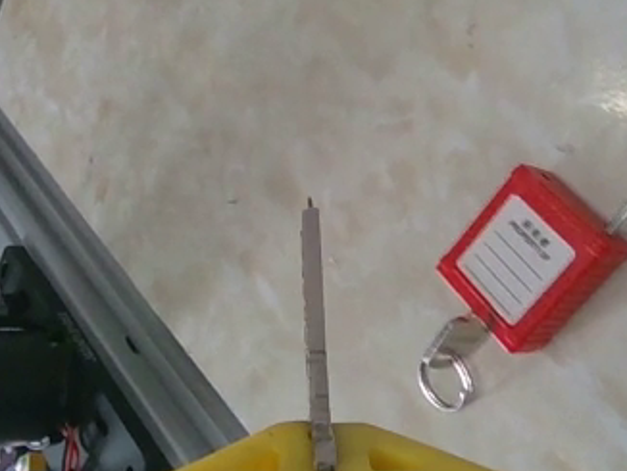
is the camera less than 60 centimetres away from the point at x=491, y=272
Return a boolean.
=> true
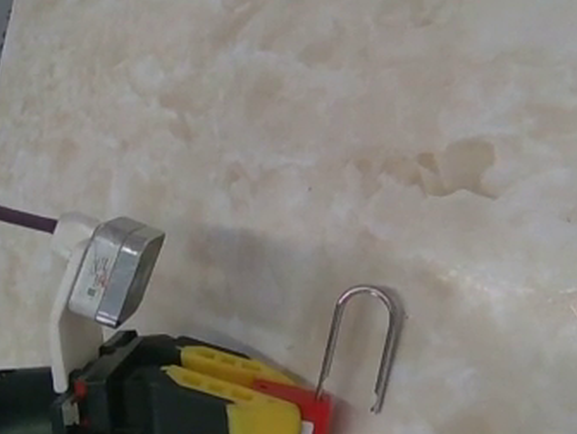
is the camera less than 50 centimetres away from the point at x=438, y=269
Return a boolean.
=> true
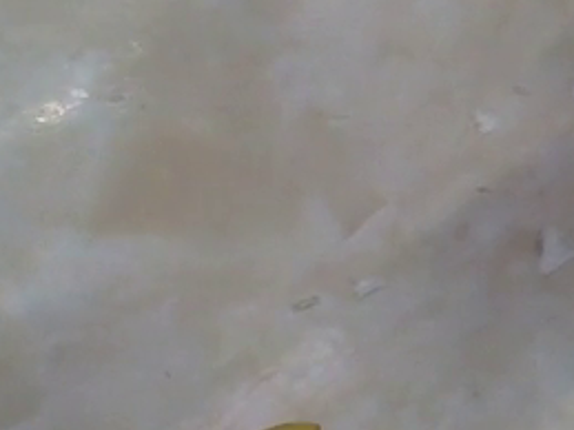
is the camera less than 40 centimetres away from the point at x=158, y=258
Return a boolean.
=> true
